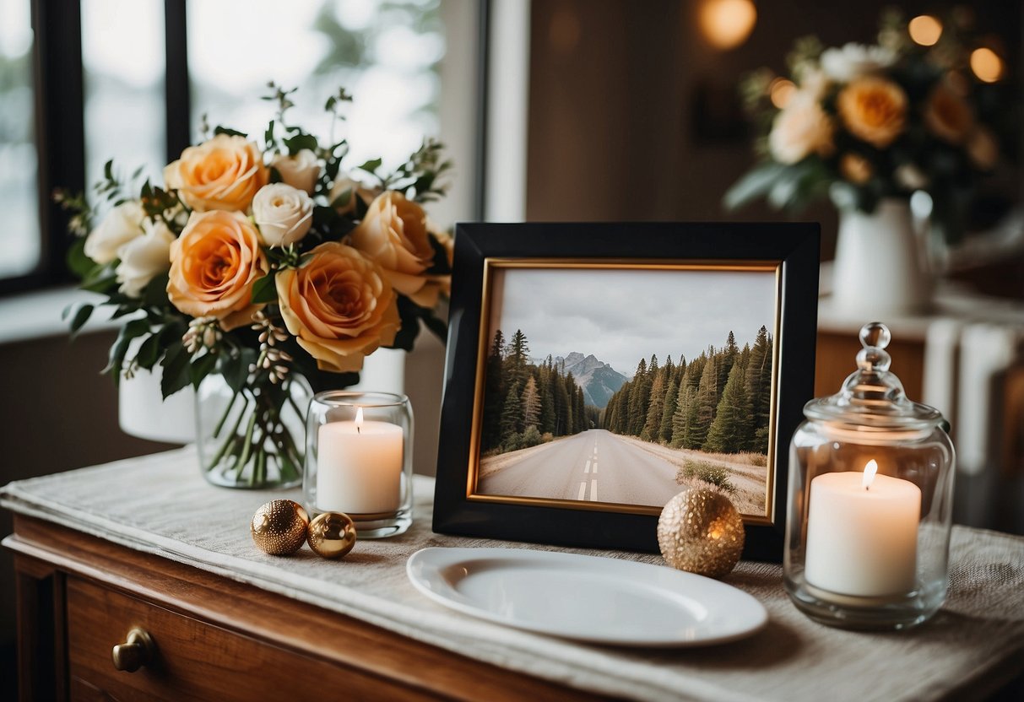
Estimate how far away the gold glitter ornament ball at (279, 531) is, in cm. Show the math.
Opposite edges: (250, 525), (308, 525)
Physical size ≈ 5.2 cm
Apparent size = 308 - 250 = 58 px
Focal length ≈ 970 px
Depth = focal length · physical size / apparent size = 970 · 5.2 / 58 = 87.0 cm
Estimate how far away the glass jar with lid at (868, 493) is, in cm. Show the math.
Opposite edges: (878, 321), (860, 627)
Physical size ≈ 23.3 cm
Apparent size = √((878 - 860)² + (627 - 321)²) = 307 px
Depth = focal length · physical size / apparent size = 970 · 23.3 / 307 = 73.6 cm
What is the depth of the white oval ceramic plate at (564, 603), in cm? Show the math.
Opposite edges: (409, 580), (767, 617)
Physical size ≈ 28.2 cm
Apparent size = √((767 - 409)² + (617 - 580)²) = 360 px
Depth = focal length · physical size / apparent size = 970 · 28.2 / 360 = 76.0 cm
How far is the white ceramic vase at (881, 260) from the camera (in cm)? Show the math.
Opposite edges: (885, 199), (885, 320)
Physical size ≈ 29.5 cm
Apparent size = 320 - 199 = 121 px
Depth = focal length · physical size / apparent size = 970 · 29.5 / 121 = 236.5 cm
